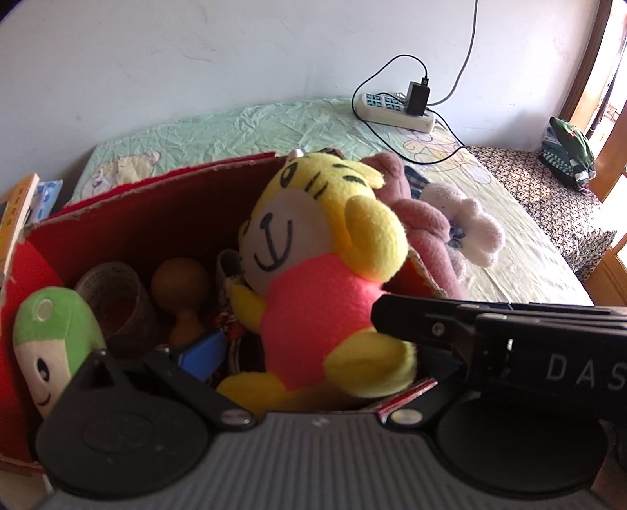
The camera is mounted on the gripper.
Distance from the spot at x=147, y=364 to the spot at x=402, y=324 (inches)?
about 3.6 in
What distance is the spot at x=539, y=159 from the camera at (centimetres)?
about 89.2 cm
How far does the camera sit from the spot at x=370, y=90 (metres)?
about 0.623 m
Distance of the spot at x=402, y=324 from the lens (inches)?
about 4.1 in
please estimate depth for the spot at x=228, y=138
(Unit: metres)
about 0.460 m
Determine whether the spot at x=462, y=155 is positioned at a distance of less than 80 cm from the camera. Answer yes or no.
yes
